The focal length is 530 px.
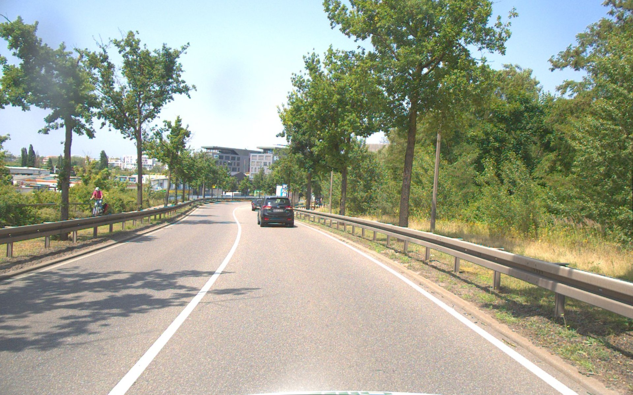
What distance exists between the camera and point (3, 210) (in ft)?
62.0

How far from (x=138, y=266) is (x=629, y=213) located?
1508 centimetres

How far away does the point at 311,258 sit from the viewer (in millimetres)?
13466

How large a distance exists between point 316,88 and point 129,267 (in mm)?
19276

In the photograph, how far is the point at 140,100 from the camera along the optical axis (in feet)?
91.9

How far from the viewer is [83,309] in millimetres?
7204

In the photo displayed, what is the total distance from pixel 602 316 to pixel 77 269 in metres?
9.68

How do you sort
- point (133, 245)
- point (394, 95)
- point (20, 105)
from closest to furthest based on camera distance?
point (20, 105) < point (133, 245) < point (394, 95)

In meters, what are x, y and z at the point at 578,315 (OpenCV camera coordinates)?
(3.19, 1.43, 6.62)

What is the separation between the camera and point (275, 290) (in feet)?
28.8

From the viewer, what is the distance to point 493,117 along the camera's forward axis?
47.7 m

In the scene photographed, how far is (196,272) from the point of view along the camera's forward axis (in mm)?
10759

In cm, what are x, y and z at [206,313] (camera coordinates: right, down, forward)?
(-151, 149, 696)

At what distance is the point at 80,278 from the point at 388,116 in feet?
35.1

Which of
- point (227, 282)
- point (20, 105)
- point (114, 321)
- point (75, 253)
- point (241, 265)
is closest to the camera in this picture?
point (114, 321)

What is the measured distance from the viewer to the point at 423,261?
40.8 ft

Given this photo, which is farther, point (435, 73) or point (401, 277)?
point (435, 73)

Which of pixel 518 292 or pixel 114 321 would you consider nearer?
pixel 114 321

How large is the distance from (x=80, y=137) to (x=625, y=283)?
636 inches

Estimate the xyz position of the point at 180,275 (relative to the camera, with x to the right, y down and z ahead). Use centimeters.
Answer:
(-276, 151, 1038)

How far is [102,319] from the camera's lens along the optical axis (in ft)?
22.0

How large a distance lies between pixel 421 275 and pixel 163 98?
21464 mm

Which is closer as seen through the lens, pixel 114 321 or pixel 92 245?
pixel 114 321
